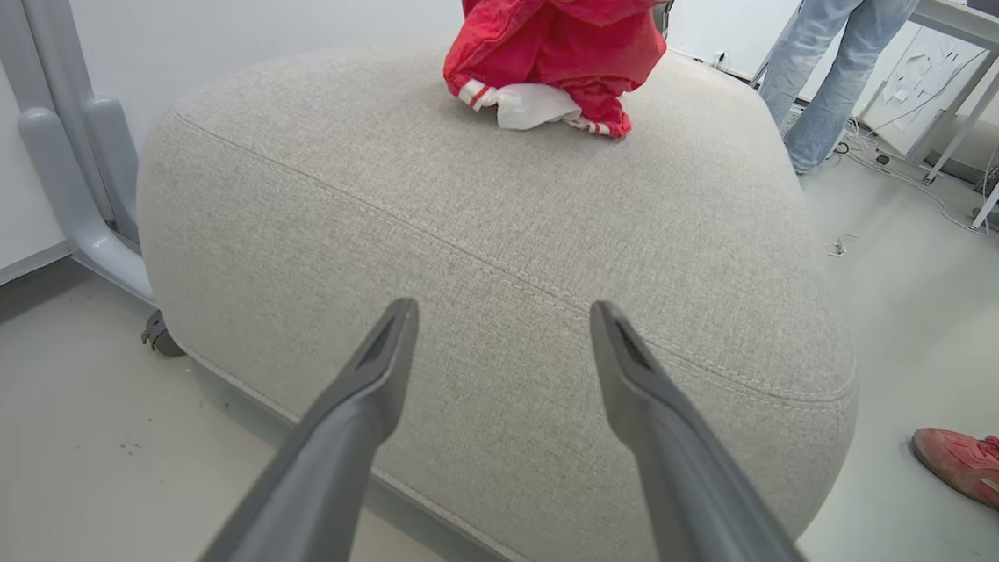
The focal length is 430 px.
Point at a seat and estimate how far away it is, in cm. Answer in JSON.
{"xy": [500, 242], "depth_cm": 24.8}
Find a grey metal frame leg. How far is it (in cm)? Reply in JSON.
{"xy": [78, 174], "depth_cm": 47.4}
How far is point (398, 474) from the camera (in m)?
0.334
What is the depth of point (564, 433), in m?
0.239
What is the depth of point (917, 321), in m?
1.004
